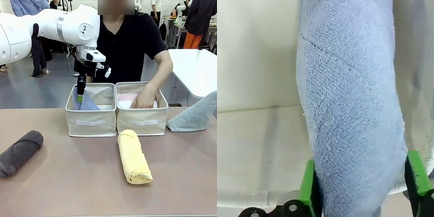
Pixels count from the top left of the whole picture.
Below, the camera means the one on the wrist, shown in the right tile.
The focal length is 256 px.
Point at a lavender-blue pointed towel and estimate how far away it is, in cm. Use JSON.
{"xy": [351, 95], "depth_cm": 12.4}
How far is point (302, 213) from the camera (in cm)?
9.7
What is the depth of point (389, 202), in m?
0.449
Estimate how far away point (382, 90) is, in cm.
12.8
